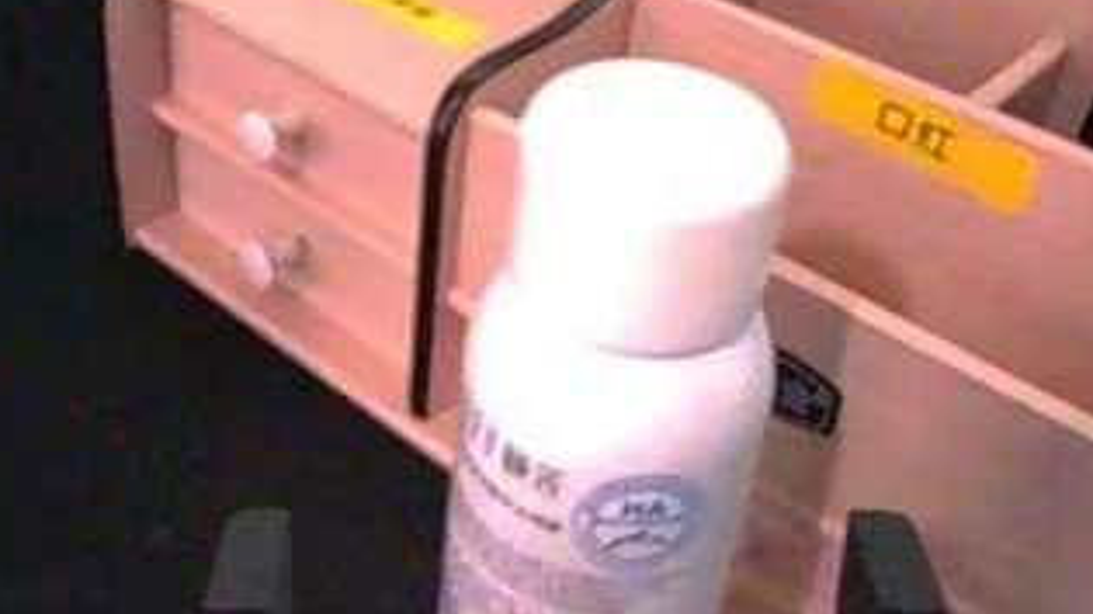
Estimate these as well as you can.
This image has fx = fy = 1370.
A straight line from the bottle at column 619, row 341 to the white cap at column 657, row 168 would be 2 cm long.
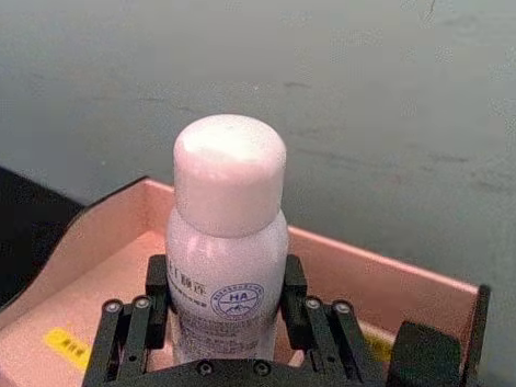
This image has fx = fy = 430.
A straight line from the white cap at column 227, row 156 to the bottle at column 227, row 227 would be 2 cm long.
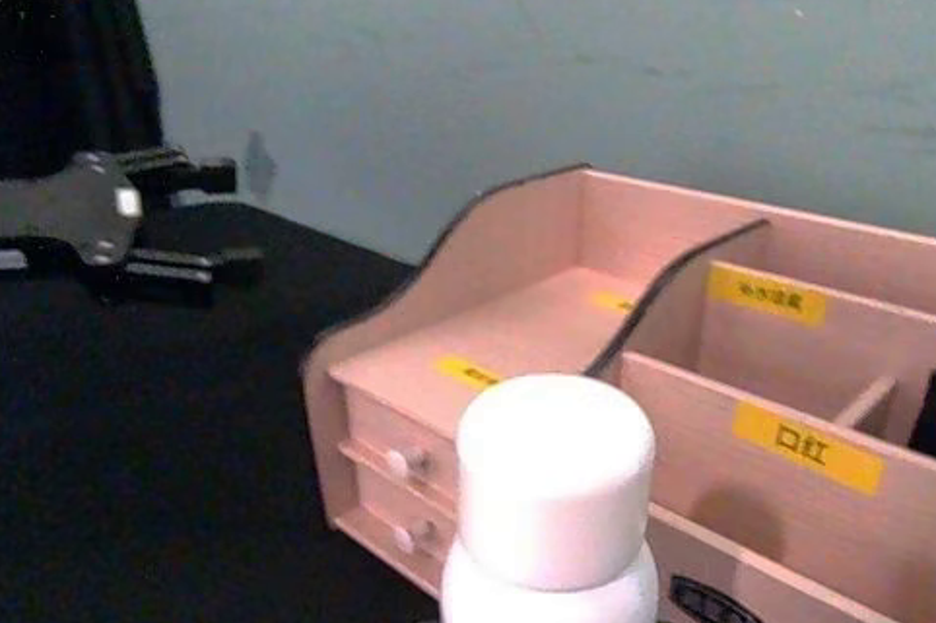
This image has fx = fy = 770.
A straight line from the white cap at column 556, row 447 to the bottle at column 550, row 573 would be 2 cm long.
